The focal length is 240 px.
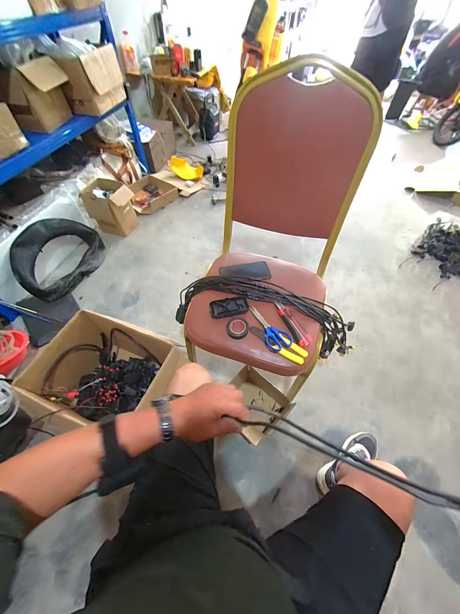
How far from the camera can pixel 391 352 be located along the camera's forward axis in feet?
3.45

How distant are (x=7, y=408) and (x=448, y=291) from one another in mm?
1927

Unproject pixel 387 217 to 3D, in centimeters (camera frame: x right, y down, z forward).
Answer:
(100.4, -56.7, 150.3)

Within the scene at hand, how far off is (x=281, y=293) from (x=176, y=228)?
1.13 metres

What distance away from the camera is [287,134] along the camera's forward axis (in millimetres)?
657

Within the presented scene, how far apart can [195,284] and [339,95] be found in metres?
0.62

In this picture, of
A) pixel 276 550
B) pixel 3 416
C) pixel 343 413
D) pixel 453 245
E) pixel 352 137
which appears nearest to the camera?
pixel 276 550

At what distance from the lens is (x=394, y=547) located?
0.41 m

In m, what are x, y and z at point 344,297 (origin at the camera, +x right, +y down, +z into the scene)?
(0.616, -0.050, 1.274)

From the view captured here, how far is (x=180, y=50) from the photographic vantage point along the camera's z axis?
1702 mm

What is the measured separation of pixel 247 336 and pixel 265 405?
457 millimetres

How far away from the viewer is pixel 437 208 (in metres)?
1.65

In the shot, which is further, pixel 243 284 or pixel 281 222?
pixel 281 222

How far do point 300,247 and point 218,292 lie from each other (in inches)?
36.68

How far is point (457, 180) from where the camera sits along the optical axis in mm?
1754

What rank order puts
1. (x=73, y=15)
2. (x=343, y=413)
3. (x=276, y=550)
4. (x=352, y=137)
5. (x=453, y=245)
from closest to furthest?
(x=276, y=550)
(x=352, y=137)
(x=343, y=413)
(x=73, y=15)
(x=453, y=245)

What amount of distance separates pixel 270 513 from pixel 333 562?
0.47m

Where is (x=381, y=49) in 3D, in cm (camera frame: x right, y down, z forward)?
(106.2, -180.7, 165.7)

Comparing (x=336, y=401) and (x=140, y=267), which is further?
(x=140, y=267)

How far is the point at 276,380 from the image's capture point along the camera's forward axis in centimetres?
101.0

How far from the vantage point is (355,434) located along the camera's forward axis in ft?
2.90

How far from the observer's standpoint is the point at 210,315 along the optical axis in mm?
671

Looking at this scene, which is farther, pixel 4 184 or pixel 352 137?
pixel 4 184
